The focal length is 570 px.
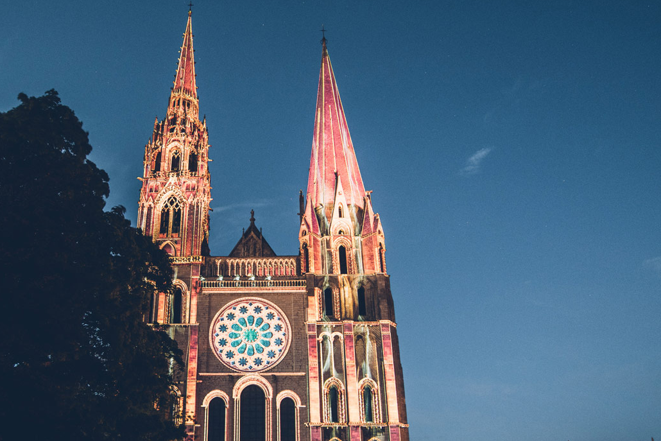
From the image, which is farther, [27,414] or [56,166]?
[56,166]

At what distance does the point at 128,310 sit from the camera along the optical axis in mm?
15727

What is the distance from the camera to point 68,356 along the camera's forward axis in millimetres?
11353

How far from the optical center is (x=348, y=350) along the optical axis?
1467 inches

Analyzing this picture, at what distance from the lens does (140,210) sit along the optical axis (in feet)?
132

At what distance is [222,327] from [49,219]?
86.0 ft

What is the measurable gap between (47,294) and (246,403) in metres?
26.5

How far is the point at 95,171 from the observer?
15239 millimetres

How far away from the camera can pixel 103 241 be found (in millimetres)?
14375

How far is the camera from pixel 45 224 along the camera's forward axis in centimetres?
1188

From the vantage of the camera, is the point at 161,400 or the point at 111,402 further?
the point at 161,400

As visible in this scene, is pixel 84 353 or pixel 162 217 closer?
pixel 84 353

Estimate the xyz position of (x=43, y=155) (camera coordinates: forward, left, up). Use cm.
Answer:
(1388, 739, 170)

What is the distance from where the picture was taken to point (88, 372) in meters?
13.0

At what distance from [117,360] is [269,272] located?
2510 cm

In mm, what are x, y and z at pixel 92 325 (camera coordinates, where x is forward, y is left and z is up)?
(14119, 6319, -2763)

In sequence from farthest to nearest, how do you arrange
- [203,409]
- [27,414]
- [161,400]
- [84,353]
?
[203,409]
[161,400]
[84,353]
[27,414]

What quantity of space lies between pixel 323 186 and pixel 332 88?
11203 mm

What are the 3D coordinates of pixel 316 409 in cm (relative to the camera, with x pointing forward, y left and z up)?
(3493, 97, -1190)

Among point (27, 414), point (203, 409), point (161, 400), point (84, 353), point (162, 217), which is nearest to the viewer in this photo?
point (27, 414)

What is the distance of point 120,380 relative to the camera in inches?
596

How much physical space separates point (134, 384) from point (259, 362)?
21.3 metres

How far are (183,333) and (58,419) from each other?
25.3m
